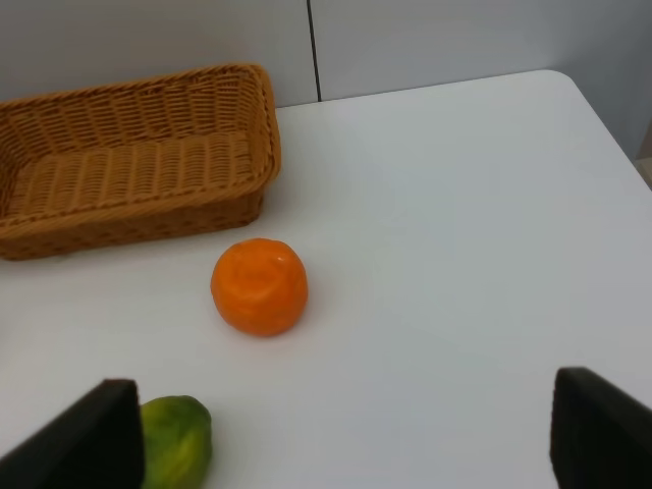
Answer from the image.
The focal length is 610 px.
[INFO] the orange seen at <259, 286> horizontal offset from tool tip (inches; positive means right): -2
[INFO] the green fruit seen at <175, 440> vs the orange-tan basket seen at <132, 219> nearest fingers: green fruit
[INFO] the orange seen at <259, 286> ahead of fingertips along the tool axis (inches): 12
